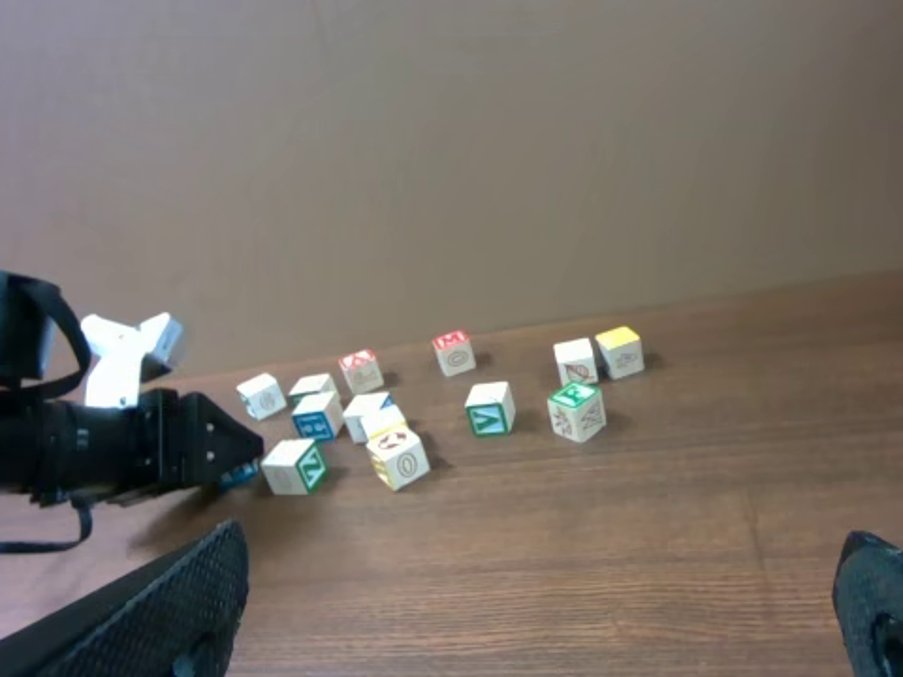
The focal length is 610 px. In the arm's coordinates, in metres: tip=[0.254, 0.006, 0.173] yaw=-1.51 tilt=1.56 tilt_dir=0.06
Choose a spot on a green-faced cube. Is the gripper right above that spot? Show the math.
Green-faced cube: pixel (574, 405)
Where the gripper would land: below the picture
Error right in the picture ~ -0.008 m
Error up in the picture ~ 0.297 m
Picture right, in the arm's axes = (cos(yaw), sin(yaw)) = (cos(-1.51), sin(-1.51)) = (0.061, -0.998)
Picture up, in the arm's axes = (-sin(yaw), cos(yaw)) = (0.998, 0.061)
Move = error right * picture right + error up * picture up = -0.008 * (0.061, -0.998) + 0.297 * (0.998, 0.061) = (0.296, 0.026) m
Target = tip + move = (0.254, 0.006) + (0.296, 0.026) = (0.550, 0.032) m
Length of the move = sqrt(0.296**2 + 0.026**2) = 0.297 m
Lined up (within 0.02 m)? 0.297 >= 0.02, so no
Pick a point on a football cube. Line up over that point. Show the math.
Football cube: pixel (315, 414)
Where the gripper would land: below the picture
Error right in the picture ~ -0.223 m
Error up in the picture ~ 0.353 m
Picture right, in the arm's axes = (cos(yaw), sin(yaw)) = (cos(-1.51), sin(-1.51)) = (0.061, -0.998)
Picture up, in the arm's axes = (-sin(yaw), cos(yaw)) = (0.998, 0.061)
Move = error right * picture right + error up * picture up = -0.223 * (0.061, -0.998) + 0.353 * (0.998, 0.061) = (0.339, 0.244) m
Target = tip + move = (0.254, 0.006) + (0.339, 0.244) = (0.593, 0.250) m
Length of the move = sqrt(0.339**2 + 0.244**2) = 0.418 m
Lined up to begin with (within 0.02 m)? 0.418 >= 0.02, so no
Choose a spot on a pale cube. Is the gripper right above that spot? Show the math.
Pale cube: pixel (294, 463)
Where the gripper would land: below the picture
Error right in the picture ~ -0.211 m
Error up in the picture ~ 0.280 m
Picture right, in the arm's axes = (cos(yaw), sin(yaw)) = (cos(-1.51), sin(-1.51)) = (0.061, -0.998)
Picture up, in the arm's axes = (-sin(yaw), cos(yaw)) = (0.998, 0.061)
Move = error right * picture right + error up * picture up = -0.211 * (0.061, -0.998) + 0.280 * (0.998, 0.061) = (0.267, 0.228) m
Target = tip + move = (0.254, 0.006) + (0.267, 0.228) = (0.521, 0.234) m
Length of the move = sqrt(0.267**2 + 0.228**2) = 0.351 m
Lined up (within 0.02 m)? 0.351 >= 0.02, so no
